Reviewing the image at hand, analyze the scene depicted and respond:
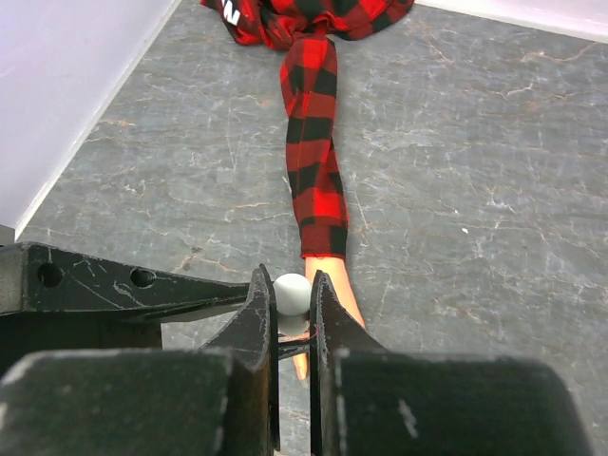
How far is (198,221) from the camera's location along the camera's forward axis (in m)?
0.532

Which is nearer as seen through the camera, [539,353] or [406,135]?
[539,353]

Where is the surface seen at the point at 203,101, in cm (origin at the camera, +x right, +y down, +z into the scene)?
(-16.1, -20.8, 60.4)

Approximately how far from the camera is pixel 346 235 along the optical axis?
46.5 centimetres

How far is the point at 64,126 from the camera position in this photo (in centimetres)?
63.1

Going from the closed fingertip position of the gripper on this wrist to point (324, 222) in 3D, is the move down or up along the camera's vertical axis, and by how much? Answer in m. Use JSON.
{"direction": "up", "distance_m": 0.028}

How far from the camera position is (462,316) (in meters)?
0.438

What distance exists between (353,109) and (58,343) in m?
0.511

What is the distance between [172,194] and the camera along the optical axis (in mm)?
554

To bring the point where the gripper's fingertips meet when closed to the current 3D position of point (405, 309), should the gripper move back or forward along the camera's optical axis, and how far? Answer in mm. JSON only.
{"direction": "forward", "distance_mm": 302}

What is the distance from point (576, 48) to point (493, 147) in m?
0.206

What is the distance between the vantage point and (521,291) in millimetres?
438

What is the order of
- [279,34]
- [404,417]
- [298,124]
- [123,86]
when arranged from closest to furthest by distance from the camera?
1. [404,417]
2. [298,124]
3. [279,34]
4. [123,86]

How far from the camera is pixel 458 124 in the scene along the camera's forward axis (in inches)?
20.55

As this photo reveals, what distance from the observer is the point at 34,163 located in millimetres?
615

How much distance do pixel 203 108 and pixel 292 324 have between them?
0.546 meters

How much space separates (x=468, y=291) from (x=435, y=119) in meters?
0.247

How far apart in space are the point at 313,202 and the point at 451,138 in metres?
0.226

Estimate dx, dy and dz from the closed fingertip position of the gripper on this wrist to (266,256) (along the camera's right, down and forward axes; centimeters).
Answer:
(-4.6, 1.6, 35.1)

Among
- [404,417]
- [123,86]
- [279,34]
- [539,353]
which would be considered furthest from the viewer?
[123,86]

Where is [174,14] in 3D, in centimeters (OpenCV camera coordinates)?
(-23.8, -39.8, 68.3)

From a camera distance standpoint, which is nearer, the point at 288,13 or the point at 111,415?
the point at 111,415

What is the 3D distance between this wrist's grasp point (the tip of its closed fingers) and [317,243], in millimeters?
293

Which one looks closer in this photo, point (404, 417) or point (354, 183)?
point (404, 417)

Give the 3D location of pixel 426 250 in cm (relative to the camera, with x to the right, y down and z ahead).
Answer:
(15.7, 2.7, 47.1)

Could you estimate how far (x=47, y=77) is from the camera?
0.587 meters

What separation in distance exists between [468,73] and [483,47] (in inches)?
2.16
